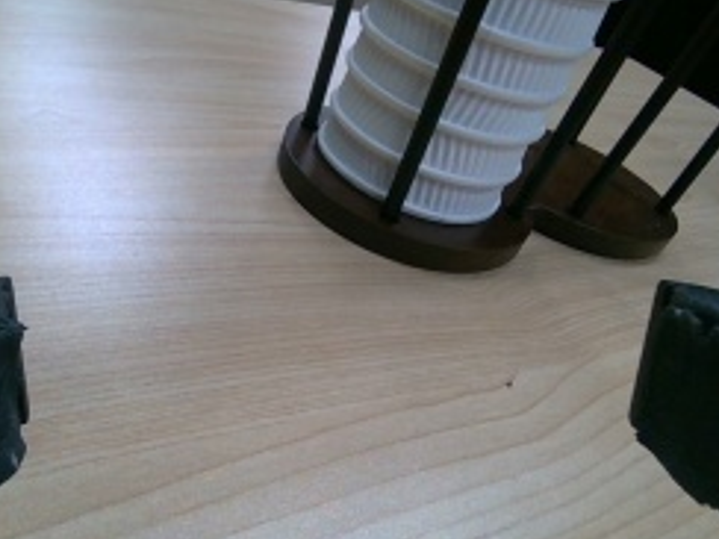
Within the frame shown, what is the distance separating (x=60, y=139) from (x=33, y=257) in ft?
0.227

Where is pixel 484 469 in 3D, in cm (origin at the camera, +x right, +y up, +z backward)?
(3.2, -5.2, -17.0)

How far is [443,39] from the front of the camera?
0.210 metres

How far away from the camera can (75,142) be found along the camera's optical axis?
0.729ft

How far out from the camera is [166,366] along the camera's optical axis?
15.7 cm

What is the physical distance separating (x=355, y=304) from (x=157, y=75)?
0.531 ft

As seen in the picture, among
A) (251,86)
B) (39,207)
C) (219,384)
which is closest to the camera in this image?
(219,384)

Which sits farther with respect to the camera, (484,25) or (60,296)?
(484,25)

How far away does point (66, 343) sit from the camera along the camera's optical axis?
0.492 feet

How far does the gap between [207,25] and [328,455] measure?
0.293m

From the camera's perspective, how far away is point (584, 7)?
0.206m

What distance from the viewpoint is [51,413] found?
0.133m

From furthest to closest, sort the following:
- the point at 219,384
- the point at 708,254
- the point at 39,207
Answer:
the point at 708,254, the point at 39,207, the point at 219,384

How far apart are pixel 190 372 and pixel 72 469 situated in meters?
0.040

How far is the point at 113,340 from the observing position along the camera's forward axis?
15.6 cm

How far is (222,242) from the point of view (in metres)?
0.207

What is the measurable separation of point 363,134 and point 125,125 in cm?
9.4

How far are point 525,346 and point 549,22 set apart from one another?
10.1 cm

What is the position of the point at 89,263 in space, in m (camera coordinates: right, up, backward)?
(-0.078, 0.002, -0.176)

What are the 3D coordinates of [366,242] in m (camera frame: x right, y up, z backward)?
(0.002, 0.009, -0.233)

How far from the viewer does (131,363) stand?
153mm

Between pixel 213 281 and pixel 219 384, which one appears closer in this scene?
pixel 219 384

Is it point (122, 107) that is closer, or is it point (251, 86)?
point (122, 107)
